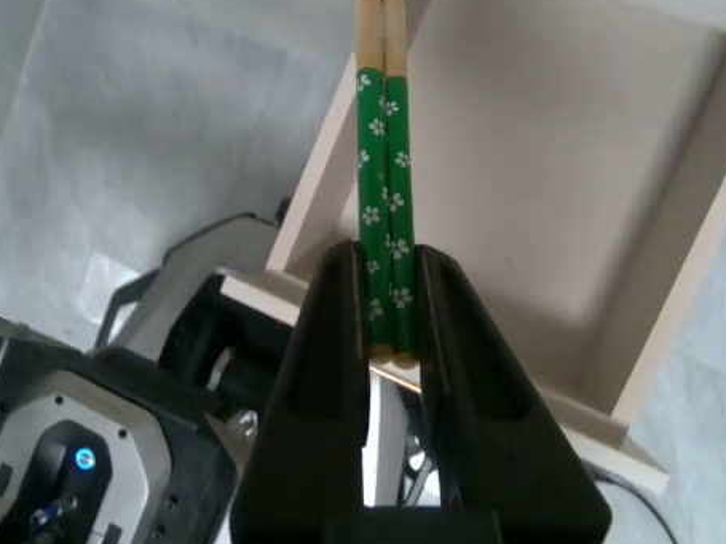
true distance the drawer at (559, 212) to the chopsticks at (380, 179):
492 millimetres
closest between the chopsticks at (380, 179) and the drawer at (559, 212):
the chopsticks
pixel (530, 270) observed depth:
601 millimetres
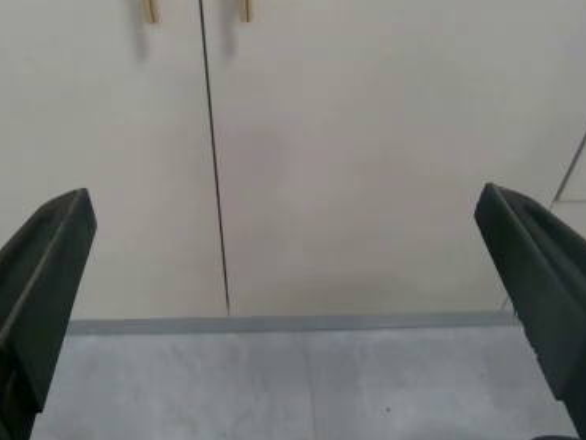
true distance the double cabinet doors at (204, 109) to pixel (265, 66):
77 millimetres
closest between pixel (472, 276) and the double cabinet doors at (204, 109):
the double cabinet doors at (204, 109)
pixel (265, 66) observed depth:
499 millimetres
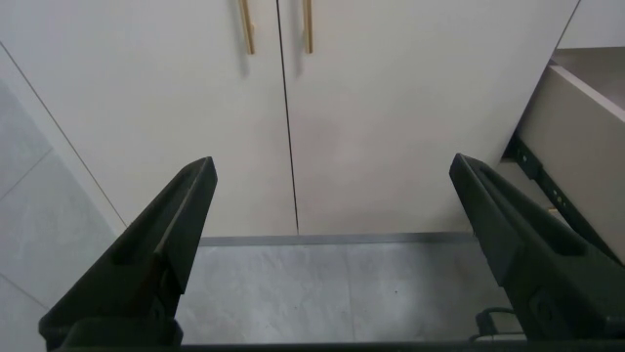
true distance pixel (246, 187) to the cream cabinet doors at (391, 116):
314 millimetres
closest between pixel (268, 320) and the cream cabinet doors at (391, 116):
the cream cabinet doors at (391, 116)
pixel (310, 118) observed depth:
541 millimetres
